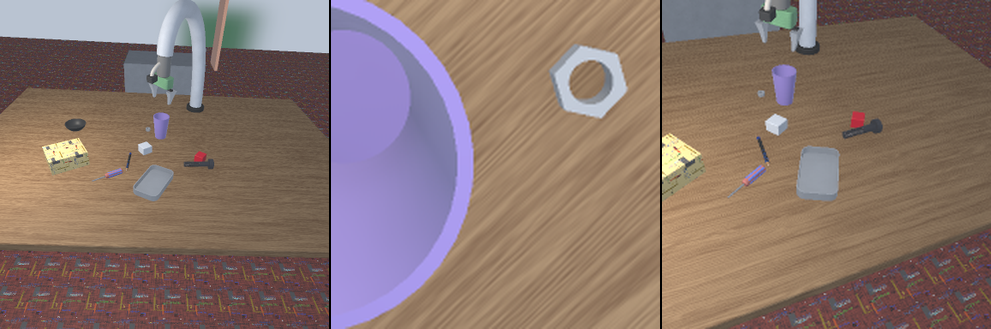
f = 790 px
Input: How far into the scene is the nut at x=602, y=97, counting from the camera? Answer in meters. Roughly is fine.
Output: 0.24
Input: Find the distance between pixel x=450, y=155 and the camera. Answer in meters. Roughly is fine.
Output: 0.15
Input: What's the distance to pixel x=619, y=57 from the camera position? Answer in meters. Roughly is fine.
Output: 0.24
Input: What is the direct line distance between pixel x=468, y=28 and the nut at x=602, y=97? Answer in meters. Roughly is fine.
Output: 0.04
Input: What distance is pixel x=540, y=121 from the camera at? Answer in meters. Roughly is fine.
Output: 0.24
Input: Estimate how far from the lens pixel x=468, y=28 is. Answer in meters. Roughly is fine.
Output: 0.24
